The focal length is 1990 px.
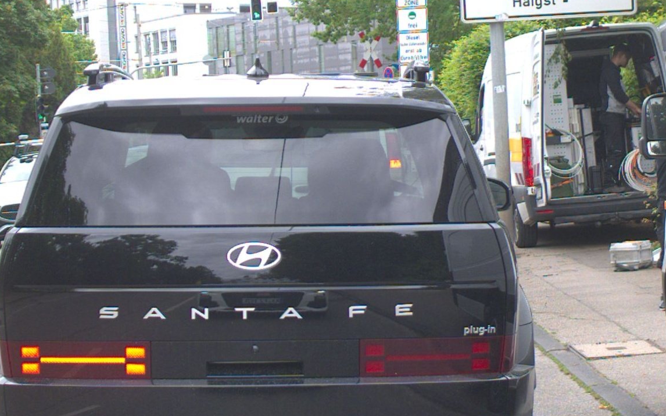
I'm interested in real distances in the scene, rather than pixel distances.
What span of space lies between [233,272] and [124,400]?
21.3 inches

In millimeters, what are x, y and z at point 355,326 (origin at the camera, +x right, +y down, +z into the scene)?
(68, 361, 6107)

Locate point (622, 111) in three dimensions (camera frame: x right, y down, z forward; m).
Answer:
(3.38, -1.12, 23.28)

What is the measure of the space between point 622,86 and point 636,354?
34.2ft

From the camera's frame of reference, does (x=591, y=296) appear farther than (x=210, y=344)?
Yes

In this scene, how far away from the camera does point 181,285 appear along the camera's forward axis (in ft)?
20.1

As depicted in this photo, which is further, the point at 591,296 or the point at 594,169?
the point at 594,169

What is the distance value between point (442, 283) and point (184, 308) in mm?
804

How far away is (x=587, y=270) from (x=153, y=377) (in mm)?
14319

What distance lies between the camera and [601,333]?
47.7 ft

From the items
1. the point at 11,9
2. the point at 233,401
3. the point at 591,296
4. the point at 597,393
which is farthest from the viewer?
the point at 11,9

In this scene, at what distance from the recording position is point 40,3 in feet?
194

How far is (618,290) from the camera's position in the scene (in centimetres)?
1797

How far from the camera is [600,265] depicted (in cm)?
2074

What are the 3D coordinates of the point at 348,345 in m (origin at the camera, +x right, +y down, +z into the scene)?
(0.05, 0.41, 6.03)

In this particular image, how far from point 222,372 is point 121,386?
318 millimetres

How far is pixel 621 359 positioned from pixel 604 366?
247 mm

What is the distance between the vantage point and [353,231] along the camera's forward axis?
20.2ft

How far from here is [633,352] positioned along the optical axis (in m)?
13.3

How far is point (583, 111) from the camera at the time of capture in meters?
23.3

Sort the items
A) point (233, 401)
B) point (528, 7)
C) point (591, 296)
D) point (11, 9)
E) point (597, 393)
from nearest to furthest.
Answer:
point (233, 401) → point (597, 393) → point (591, 296) → point (528, 7) → point (11, 9)

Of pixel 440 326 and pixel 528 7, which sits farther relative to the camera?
pixel 528 7

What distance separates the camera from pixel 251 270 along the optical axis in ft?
20.8
